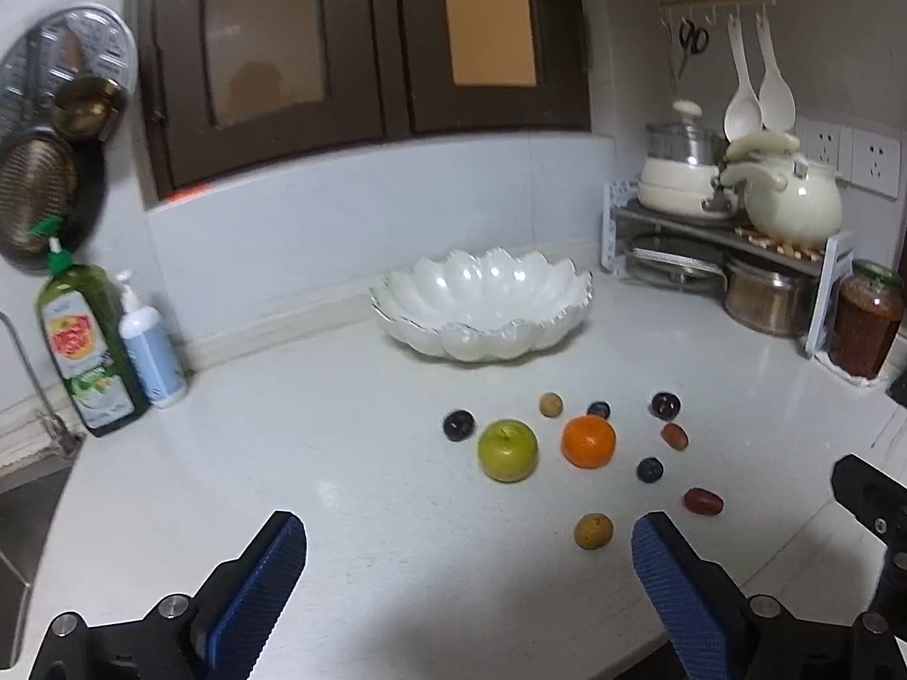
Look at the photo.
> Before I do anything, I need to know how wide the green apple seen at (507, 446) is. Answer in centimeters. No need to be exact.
~5 centimeters
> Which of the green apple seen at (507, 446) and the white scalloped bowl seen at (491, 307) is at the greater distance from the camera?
the white scalloped bowl
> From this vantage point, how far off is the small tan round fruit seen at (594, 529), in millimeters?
~281 millimeters
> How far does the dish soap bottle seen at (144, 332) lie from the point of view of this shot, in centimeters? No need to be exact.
~44 centimeters
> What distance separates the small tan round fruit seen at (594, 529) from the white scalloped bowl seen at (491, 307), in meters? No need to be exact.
~0.42 meters
